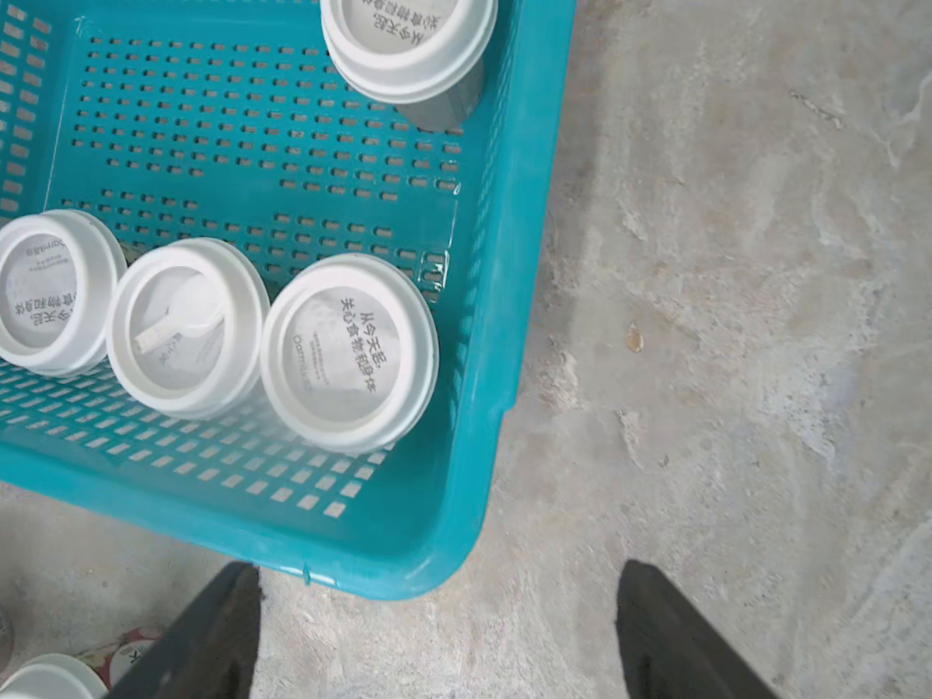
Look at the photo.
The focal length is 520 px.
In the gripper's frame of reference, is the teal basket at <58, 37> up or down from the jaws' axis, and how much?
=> Up 0.069 m.
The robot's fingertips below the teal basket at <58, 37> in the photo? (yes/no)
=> Yes.
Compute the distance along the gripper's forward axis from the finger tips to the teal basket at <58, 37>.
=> 0.304 m.
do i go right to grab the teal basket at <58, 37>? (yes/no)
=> no
